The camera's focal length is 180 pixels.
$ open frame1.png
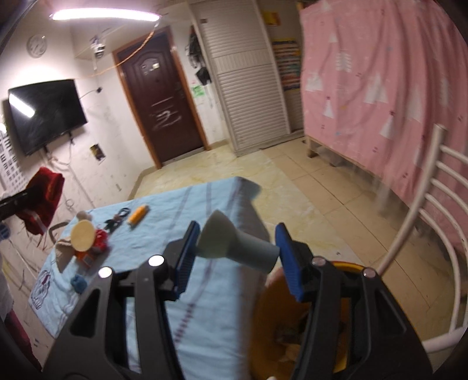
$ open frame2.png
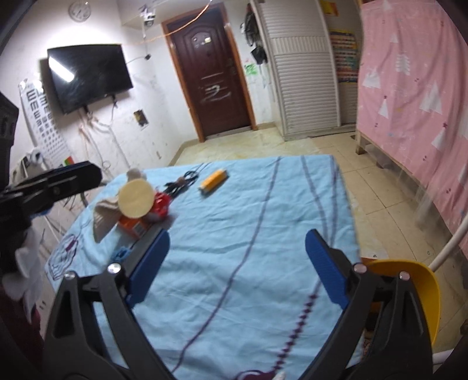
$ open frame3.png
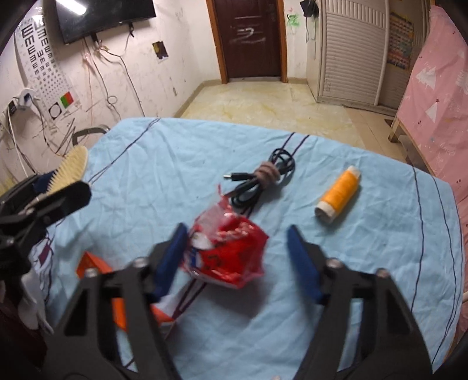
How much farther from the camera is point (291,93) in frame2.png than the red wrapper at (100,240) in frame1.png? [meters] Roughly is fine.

1.5

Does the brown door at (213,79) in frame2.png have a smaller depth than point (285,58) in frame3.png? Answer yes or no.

No

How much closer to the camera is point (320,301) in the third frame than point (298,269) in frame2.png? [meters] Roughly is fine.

0.1

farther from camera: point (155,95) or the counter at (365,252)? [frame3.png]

point (155,95)

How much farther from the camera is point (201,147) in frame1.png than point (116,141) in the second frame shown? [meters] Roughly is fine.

1.5

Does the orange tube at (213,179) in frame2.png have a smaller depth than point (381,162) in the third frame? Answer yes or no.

No

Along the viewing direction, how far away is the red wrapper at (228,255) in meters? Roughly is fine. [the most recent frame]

0.1

